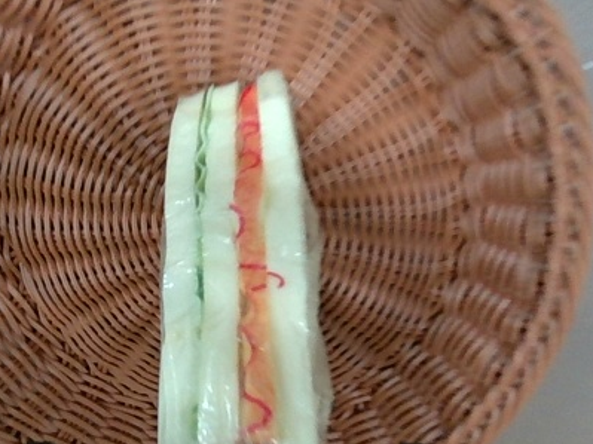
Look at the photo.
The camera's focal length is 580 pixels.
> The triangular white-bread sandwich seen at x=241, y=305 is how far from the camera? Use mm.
182 millimeters
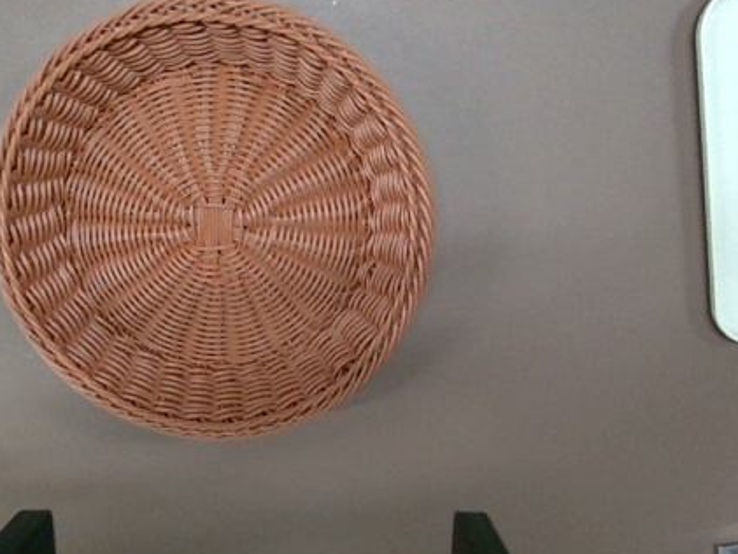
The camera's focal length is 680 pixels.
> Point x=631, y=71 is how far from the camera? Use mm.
504 millimeters
